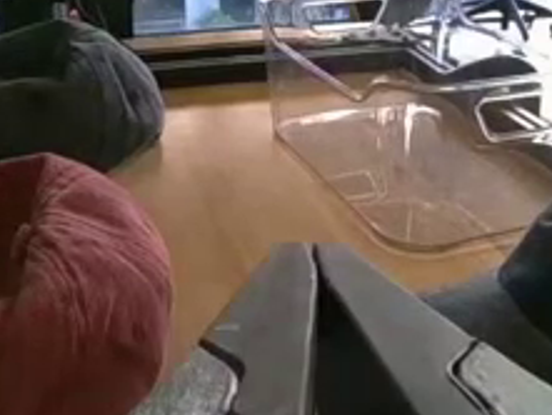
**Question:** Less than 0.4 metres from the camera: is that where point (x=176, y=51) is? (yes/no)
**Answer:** No.

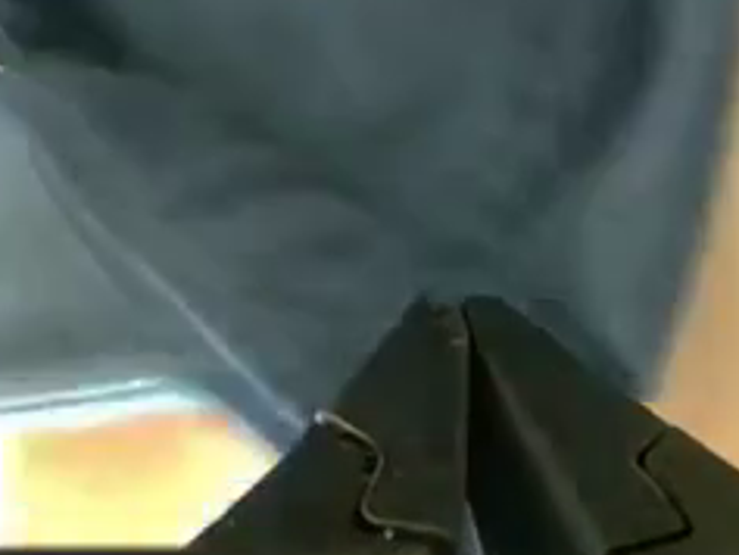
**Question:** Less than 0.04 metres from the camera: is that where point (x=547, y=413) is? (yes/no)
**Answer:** No.

